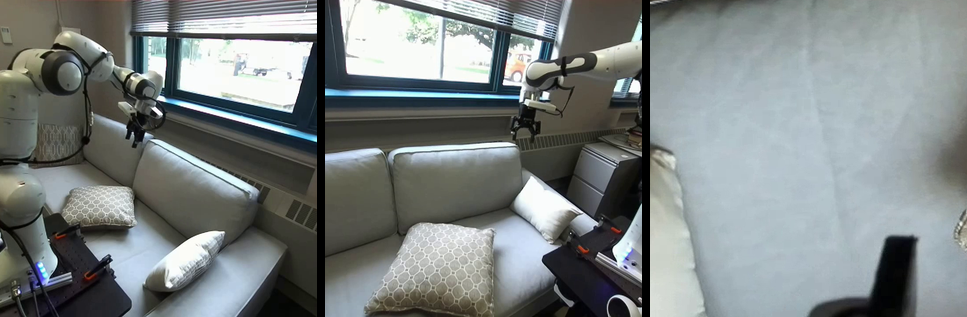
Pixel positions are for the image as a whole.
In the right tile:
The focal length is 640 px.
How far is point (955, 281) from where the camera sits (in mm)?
769

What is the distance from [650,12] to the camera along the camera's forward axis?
841 millimetres

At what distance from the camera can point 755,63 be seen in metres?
0.802

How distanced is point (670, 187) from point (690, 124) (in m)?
0.084

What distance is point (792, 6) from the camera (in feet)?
2.642

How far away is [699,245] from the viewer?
800mm

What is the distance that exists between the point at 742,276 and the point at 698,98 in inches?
8.49

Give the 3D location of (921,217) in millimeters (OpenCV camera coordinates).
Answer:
(135, 71, 776)

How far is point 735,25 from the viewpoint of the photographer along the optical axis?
80.9 cm

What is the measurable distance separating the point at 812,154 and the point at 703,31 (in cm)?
18.9

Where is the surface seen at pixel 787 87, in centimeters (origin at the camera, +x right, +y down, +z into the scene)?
(-2.2, -8.3, 79.7)

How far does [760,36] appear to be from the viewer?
0.803 metres

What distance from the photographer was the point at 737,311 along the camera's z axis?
2.597ft

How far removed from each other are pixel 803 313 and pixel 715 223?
5.83 inches

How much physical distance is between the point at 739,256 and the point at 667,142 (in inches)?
6.16

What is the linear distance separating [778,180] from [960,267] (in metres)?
0.243

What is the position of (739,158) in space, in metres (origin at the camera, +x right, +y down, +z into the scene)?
(-0.078, 0.001, 0.801)

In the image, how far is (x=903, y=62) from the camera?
0.779 meters
